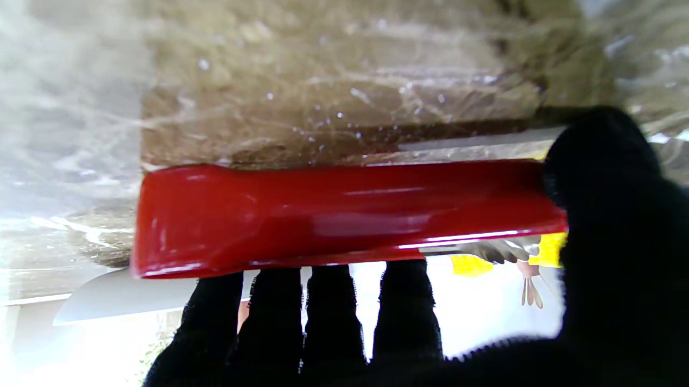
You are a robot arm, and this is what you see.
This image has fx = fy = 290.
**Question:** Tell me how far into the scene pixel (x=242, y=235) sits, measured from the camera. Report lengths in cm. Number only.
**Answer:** 6.7

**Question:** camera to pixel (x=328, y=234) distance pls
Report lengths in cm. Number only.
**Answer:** 7.1

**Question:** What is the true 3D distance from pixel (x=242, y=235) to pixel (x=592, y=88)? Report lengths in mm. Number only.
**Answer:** 86

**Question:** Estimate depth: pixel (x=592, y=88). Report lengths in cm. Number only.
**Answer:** 6.6

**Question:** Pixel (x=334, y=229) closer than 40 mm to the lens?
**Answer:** no

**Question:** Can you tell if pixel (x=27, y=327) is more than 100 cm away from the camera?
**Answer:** no

